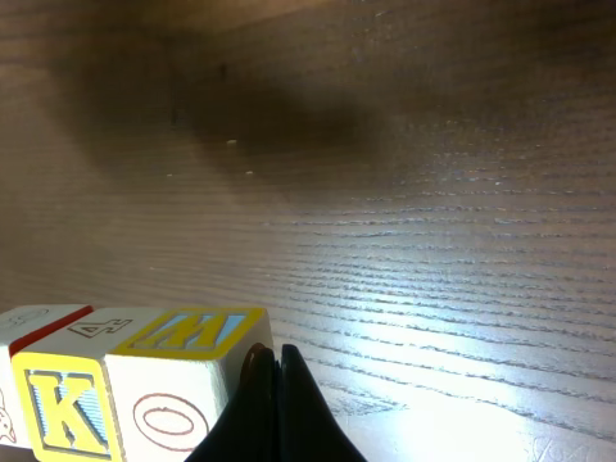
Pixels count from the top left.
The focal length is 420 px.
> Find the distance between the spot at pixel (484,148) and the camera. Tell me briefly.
I'd say 6.4 in.
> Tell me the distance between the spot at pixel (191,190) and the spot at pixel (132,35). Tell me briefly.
Straight line: 3.5 in.
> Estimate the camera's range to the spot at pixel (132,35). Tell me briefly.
About 8.4 in from the camera.
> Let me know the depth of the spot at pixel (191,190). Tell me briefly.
Estimated at 8.5 in.
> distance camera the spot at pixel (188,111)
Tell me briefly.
Looks like 8.2 in.
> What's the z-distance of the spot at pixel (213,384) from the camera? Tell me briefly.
3.2 in or so.
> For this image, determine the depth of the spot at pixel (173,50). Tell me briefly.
Looks like 8.1 in.
